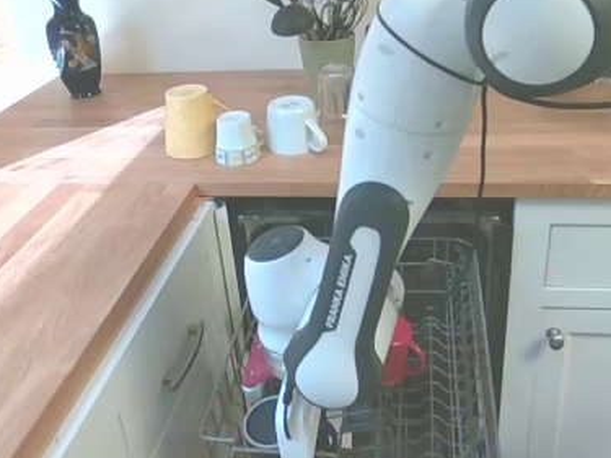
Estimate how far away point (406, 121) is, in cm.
58.0
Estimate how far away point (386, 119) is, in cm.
58.7
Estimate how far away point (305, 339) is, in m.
0.742
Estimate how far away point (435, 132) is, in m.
0.582
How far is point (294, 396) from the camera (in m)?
0.747
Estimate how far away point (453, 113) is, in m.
0.584
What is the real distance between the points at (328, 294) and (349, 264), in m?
0.092
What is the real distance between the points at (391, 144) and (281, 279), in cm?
21.4
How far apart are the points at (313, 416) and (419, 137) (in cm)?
39.3
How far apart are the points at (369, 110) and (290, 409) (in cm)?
36.4
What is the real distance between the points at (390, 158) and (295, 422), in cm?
34.3
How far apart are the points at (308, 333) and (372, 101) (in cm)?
30.0
